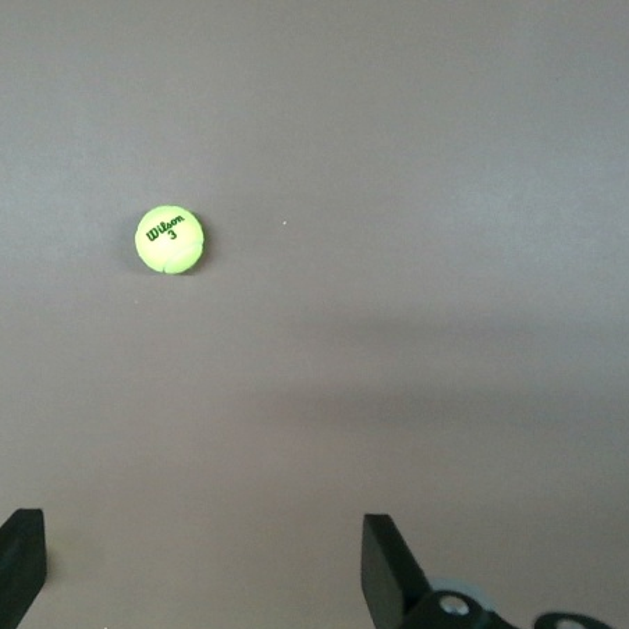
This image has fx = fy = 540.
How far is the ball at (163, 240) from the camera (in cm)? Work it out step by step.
True span ≈ 6.8 cm
Endpoints: (135, 240), (203, 240)
Apparent span = 203 - 135 = 68 px
Depth = focal length × true span / apparent span = 540 × 6.8 / 68 = 54.0 cm
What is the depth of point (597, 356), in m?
0.610
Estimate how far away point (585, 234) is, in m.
0.591
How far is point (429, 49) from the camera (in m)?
0.561
